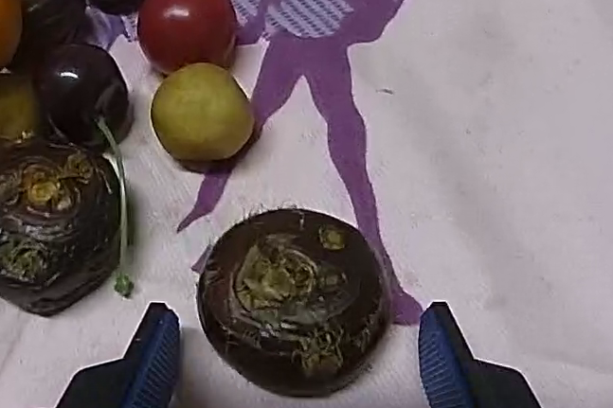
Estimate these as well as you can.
Putting the dark brown round fruit at column 295, row 309 into the spot the red tomato at column 189, row 22 currently occupies means moving it which way in the image, right or left?
Options: right | left
left
If a crop box centered on the dark brown round fruit at column 295, row 309 were slid until it was centered on the red tomato at column 189, row 22, would it slide right or left?
Options: left | right
left
Scanning the photo from its left edge to its right, does the centre come after or before the pink cloth at column 558, row 86?
Options: before | after
before
Scanning the photo bottom row first and moving up, which gets encountered earlier, the dark brown round fruit at column 295, row 309 or the red tomato at column 189, row 22?
Options: the dark brown round fruit | the red tomato
the dark brown round fruit
